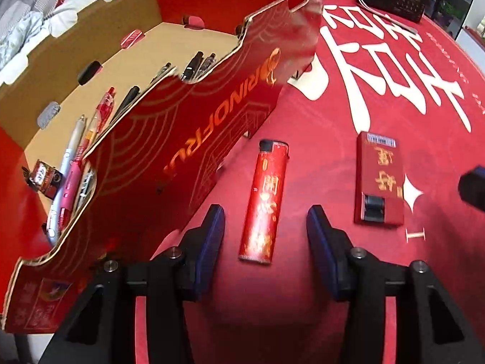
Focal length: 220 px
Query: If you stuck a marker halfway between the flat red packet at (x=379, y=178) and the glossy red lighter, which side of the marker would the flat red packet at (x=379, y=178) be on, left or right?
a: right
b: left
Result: a
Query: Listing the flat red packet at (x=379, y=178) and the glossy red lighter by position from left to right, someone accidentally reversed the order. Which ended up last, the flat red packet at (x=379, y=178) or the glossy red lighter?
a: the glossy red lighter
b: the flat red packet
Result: a
